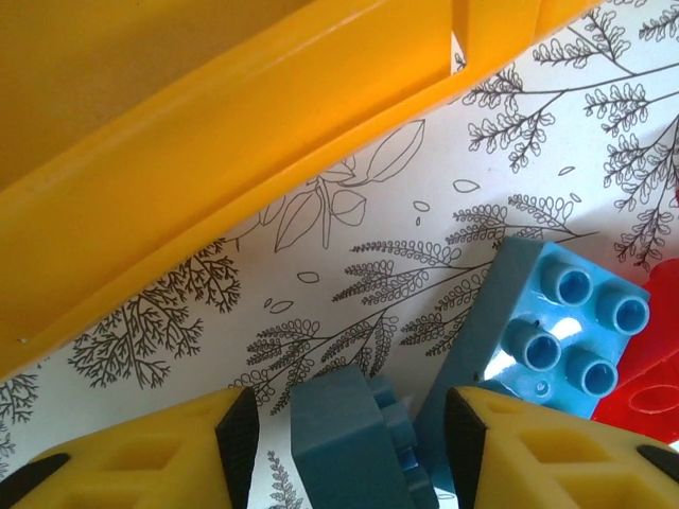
Centering the claw on the orange-yellow bin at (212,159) means moving it 2.2 cm to the left and 5.7 cm up.
Centering the claw on the lighter blue brick at (541,318) means moving it 4.5 cm to the right and 1.6 cm up.
From the fingertips, the distance to the red brick at (648,382) comes to 7.6 cm.
The remaining forward travel before the fingers are even with the lighter blue brick at (541,318) is 1.1 cm.
With respect to the gripper tips, the lateral displacement of the dark blue brick at (340,436) is 0.2 cm to the left.
